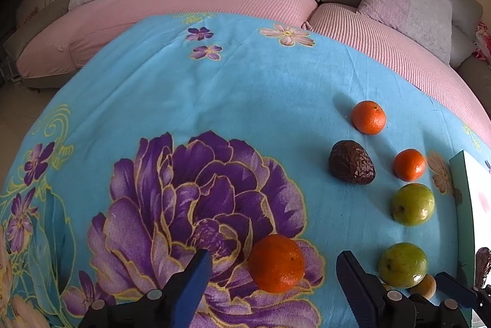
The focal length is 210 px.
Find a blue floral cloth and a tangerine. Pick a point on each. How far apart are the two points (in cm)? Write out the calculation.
Blue floral cloth: pixel (234, 98), depth ≈ 18.6 cm
Tangerine: pixel (276, 263), depth ≈ 11.3 cm
Difference across the image ≈ 13.7 cm
Depth difference = 18.6 - 11.3 = 7.3 cm
Total distance = sqrt(difference across the image^2 + depth difference^2) = sqrt(13.7^2 + 7.3^2) = 15.5 cm
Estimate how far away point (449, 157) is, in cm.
23.4
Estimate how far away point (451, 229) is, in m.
0.18
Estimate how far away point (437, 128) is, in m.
0.25
